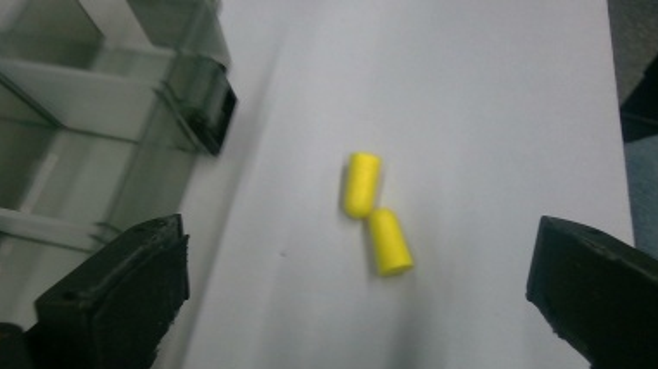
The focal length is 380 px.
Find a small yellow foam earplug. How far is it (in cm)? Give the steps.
Location: (394, 261)
Opposite edges: (381, 210), (397, 273)
Apparent size = sqrt((397 - 381)^2 + (273 - 210)^2) = 65 px
True size ≈ 2.3 cm
Distance from the camera = focal length * true size / apparent size = 380 * 2.3 / 65 = 13.4 cm
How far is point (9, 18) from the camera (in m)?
0.126
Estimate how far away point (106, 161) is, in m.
0.152
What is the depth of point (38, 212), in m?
0.143
